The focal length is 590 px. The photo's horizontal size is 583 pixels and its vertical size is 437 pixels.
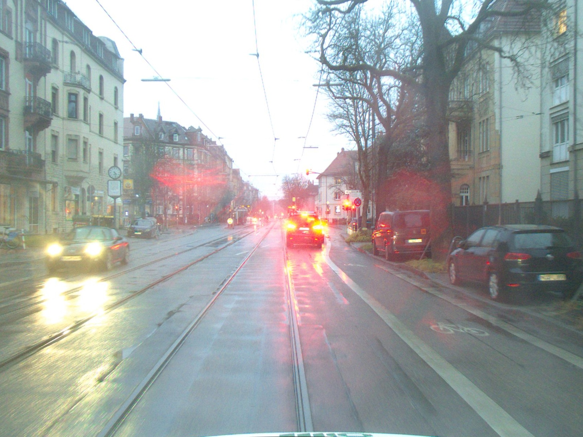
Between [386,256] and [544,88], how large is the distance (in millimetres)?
17754

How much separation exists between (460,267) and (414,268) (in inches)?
150

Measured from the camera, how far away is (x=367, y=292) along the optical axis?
40.3 ft

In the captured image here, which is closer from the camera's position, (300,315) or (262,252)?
(300,315)

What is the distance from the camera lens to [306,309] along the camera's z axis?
10.0m

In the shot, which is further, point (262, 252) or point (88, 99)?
point (88, 99)

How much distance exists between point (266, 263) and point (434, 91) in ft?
24.5

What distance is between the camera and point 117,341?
7.34 meters

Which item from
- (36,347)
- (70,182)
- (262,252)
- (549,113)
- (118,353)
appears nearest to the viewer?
(118,353)

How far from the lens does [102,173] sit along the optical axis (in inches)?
2212

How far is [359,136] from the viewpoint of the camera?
37.1m

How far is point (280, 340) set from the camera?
740 centimetres

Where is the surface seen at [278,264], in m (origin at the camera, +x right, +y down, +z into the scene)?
(-0.40, 1.42, 18.75)

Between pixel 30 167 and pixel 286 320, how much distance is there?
34182mm

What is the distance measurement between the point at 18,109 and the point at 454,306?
34.8 m

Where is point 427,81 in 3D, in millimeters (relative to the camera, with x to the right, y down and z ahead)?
(4192, -4011, 17999)

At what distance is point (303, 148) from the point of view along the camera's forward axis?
63.6 metres

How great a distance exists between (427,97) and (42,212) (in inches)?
1283

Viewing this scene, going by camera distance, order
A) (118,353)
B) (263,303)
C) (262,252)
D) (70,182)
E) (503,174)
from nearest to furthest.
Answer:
(118,353) < (263,303) < (262,252) < (503,174) < (70,182)

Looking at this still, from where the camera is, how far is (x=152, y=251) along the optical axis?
2704 centimetres

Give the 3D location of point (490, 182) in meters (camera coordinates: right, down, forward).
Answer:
(14.49, -2.49, 42.78)

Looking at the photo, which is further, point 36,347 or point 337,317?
point 337,317

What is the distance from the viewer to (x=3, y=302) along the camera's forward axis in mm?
10821
